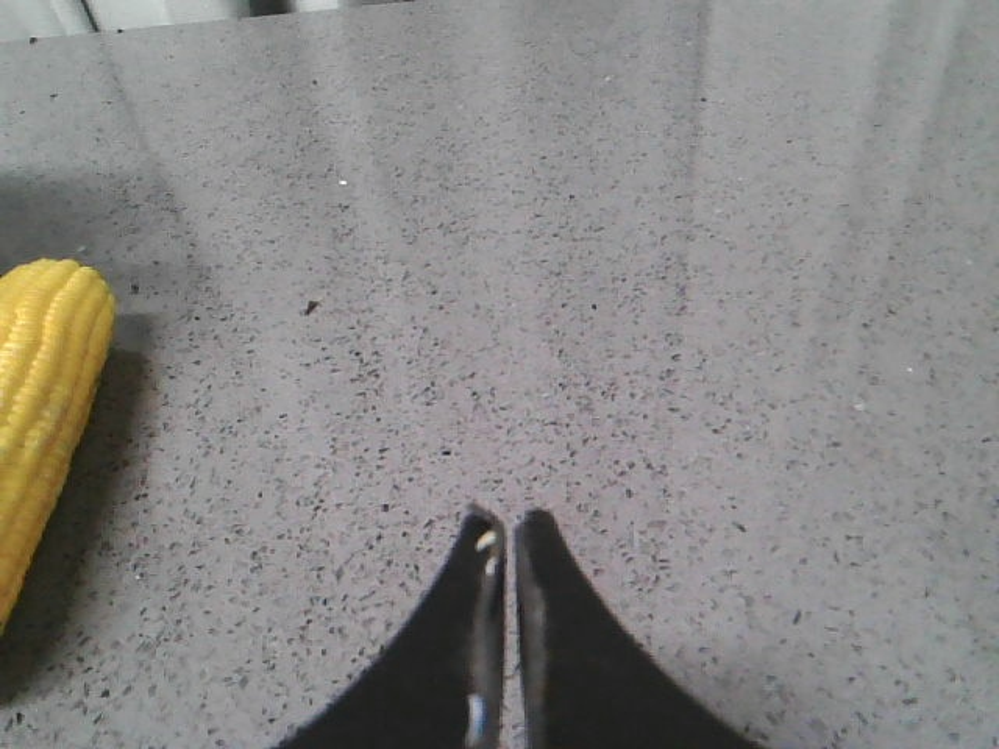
Relative to the gripper, the corn is on the left.
Along the tool axis, the corn sits beyond the tool tip by 15.0 cm.
